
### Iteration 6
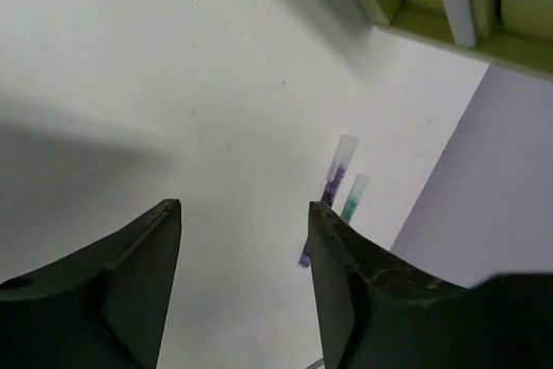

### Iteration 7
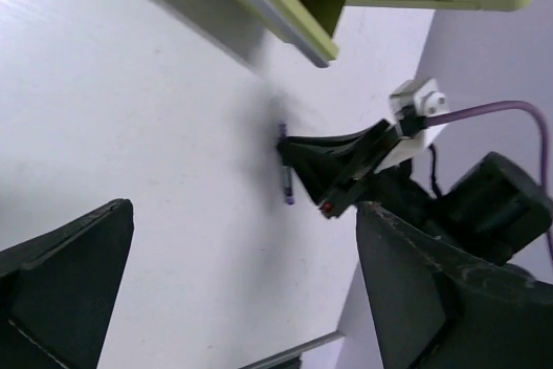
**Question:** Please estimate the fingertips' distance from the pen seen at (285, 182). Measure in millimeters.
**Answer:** 335 mm

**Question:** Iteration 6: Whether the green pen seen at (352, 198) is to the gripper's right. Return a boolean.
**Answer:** True

